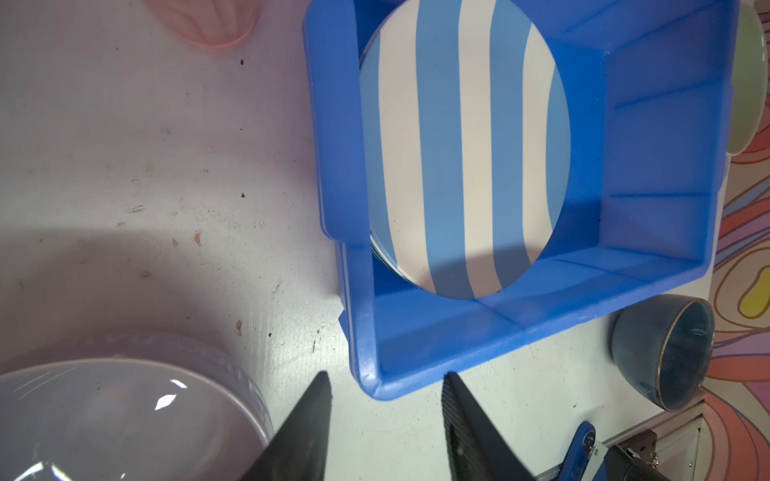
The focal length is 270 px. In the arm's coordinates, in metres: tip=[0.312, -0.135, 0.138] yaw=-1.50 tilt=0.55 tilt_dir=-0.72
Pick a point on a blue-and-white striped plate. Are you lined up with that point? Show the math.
Blue-and-white striped plate: at (462, 146)
Where the gripper would land: (356, 347)
Offset right in the image ≈ 0.095 m
Offset up in the image ≈ 0.103 m
Image right, in the arm's axes = (cos(yaw), sin(yaw)) = (cos(-1.50), sin(-1.50)) = (0.071, -0.997)
Image up, in the arm's axes = (-sin(yaw), cos(yaw)) = (0.997, 0.071)
Move = offset right × image right + offset up × image up = 0.095 × (0.071, -0.997) + 0.103 × (0.997, 0.071) = (0.109, -0.087) m
Target = tip + move = (0.312, -0.135) + (0.109, -0.087) = (0.421, -0.222) m
Length of the move = √(0.109² + (-0.087)²) = 0.139 m
Lined up (within 0.02 m)? 0.139 ≥ 0.02, so no
